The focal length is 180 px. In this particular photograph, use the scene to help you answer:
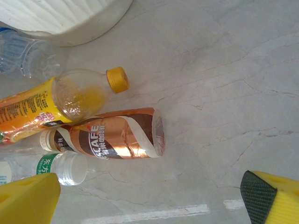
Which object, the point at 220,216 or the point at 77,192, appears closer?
the point at 220,216

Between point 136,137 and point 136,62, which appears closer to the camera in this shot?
point 136,137

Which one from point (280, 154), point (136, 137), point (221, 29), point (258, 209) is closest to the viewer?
point (258, 209)

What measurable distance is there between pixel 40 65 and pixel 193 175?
9.70 inches

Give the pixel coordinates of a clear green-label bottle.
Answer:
(60,168)

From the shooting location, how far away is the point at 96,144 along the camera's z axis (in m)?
0.200

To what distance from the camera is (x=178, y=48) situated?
250 mm

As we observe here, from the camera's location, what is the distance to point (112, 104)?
10.25 inches

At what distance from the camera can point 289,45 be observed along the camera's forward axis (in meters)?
0.225

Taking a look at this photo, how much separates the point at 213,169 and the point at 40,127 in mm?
227

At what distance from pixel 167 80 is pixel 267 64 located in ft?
0.414

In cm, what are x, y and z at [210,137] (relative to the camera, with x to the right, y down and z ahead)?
(8.0, 3.1, 23.3)

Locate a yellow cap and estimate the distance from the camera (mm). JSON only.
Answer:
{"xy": [118, 80], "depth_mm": 215}

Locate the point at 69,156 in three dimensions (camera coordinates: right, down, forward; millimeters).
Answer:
(-96, 54, 225)

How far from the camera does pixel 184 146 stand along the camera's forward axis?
238mm

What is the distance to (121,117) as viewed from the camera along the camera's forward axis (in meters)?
0.199

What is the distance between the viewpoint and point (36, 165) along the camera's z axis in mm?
226

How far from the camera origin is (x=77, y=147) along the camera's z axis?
218 millimetres

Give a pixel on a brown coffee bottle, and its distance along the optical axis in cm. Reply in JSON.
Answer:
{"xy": [112, 135], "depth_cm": 19.4}

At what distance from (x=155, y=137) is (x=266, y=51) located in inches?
7.09
